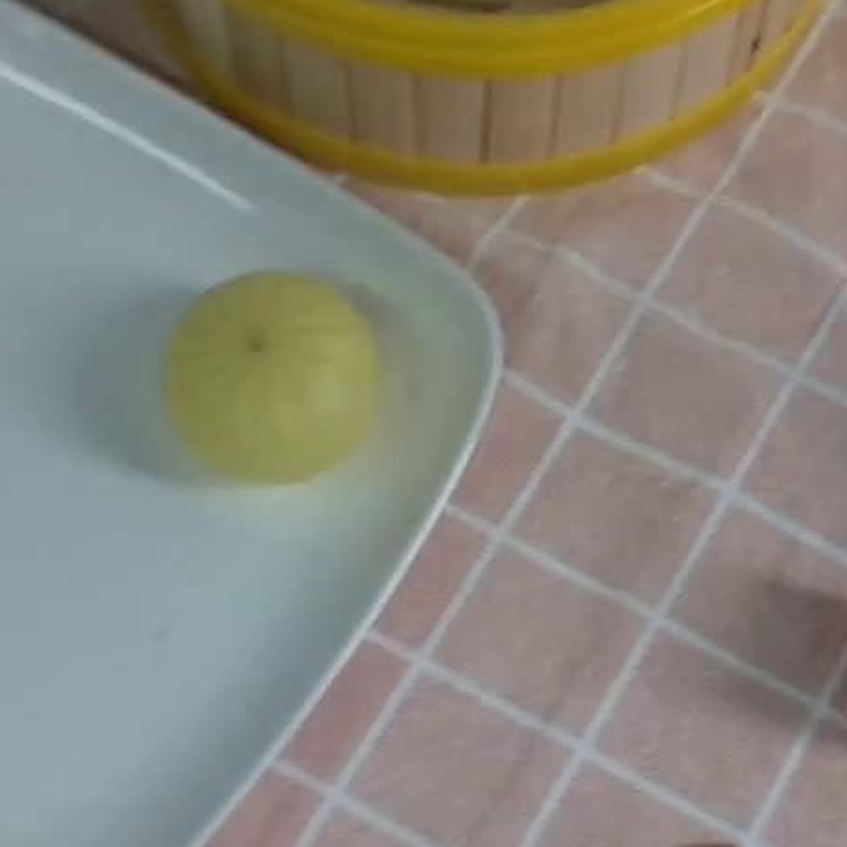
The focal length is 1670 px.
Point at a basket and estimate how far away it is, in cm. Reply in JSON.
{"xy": [478, 32], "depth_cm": 43.2}
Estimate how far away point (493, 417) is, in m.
0.464
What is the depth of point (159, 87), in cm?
47.0
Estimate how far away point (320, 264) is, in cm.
46.2
